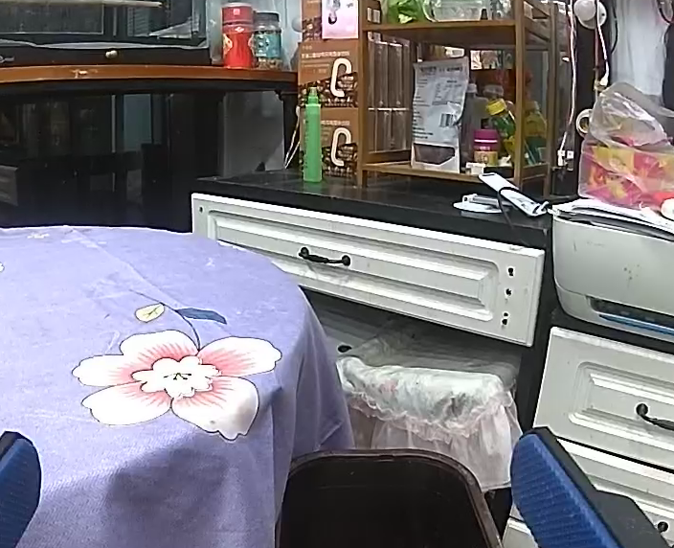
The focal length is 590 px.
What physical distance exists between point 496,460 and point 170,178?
4.508ft

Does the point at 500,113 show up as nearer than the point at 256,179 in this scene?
Yes

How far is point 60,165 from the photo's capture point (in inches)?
73.54

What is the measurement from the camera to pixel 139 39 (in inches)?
47.29

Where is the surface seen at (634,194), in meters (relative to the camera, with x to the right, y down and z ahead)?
(0.432, -0.113, 0.768)

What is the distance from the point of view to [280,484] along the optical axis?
17.27 inches

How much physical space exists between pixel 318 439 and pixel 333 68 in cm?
91.7

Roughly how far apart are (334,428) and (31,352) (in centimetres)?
34.0

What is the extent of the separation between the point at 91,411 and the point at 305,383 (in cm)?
25.9

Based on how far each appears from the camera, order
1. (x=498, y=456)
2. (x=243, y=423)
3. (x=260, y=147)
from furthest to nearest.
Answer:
(x=260, y=147), (x=498, y=456), (x=243, y=423)

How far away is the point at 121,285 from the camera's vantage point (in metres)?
0.612

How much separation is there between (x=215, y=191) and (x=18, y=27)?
0.554m

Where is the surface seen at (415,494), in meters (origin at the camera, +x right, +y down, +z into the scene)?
(0.090, 0.243, 0.616)

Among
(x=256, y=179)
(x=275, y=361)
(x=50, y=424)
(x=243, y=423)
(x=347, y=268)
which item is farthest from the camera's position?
(x=256, y=179)

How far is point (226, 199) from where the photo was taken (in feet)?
3.915

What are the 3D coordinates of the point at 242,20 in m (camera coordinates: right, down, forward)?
(-0.215, -0.604, 1.299)

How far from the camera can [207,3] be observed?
59.35 inches

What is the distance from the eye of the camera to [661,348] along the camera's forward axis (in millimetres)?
732

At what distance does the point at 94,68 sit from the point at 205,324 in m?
0.756

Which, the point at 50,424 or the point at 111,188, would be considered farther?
the point at 111,188

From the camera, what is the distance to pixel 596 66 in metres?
0.985

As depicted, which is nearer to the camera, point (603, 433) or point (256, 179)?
point (603, 433)

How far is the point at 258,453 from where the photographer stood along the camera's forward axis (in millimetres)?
392
